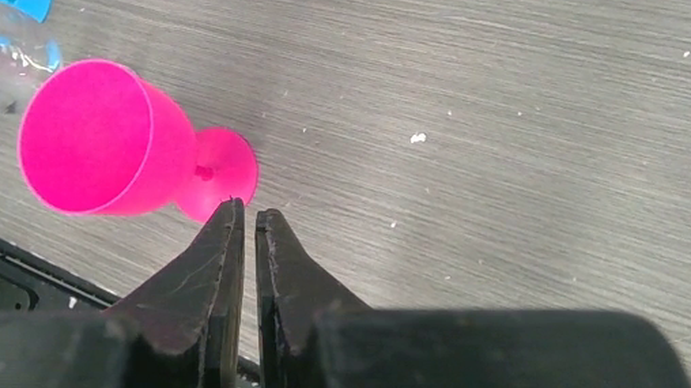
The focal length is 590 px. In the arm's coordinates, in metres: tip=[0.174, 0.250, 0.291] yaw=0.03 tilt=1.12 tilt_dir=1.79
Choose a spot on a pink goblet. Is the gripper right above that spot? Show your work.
Pink goblet: at (117, 157)
Spot straight below the gripper: (402, 256)
Gap right in the picture ≈ -0.158 m
Gap up in the picture ≈ 0.059 m
Picture right, in the arm's axes = (cos(yaw), sin(yaw)) = (cos(0.03), sin(0.03)) = (1.000, 0.030)
Picture up, in the arm's axes = (-sin(yaw), cos(yaw)) = (-0.030, 1.000)
Move = gap right × picture right + gap up × picture up = -0.158 × (1.000, 0.030) + 0.059 × (-0.030, 1.000) = (-0.160, 0.054) m
Goal = tip + move = (0.174, 0.250) + (-0.160, 0.054) = (0.014, 0.304) m
Length of the move = √((-0.160)² + 0.054²) = 0.169 m
Lined up (within 0.02 m)? 0.169 ≥ 0.02, so no
